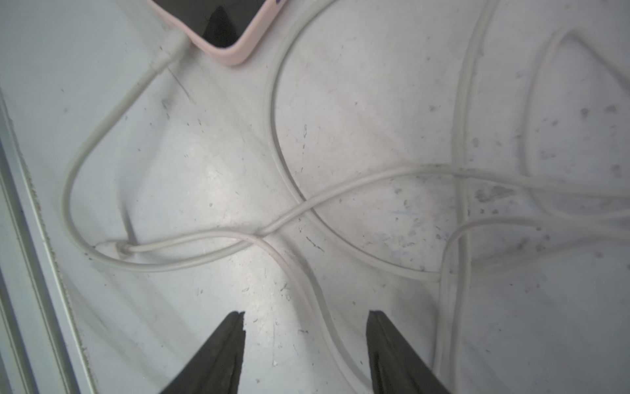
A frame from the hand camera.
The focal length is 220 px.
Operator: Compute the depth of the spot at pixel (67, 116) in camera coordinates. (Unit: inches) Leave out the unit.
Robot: 5.8
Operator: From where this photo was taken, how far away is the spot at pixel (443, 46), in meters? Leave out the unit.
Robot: 0.127
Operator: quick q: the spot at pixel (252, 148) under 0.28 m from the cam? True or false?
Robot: True
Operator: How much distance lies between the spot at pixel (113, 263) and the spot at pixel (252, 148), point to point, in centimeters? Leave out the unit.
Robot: 11.2
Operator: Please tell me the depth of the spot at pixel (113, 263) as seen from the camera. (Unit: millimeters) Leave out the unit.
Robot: 140
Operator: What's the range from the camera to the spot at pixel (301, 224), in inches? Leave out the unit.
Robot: 5.2
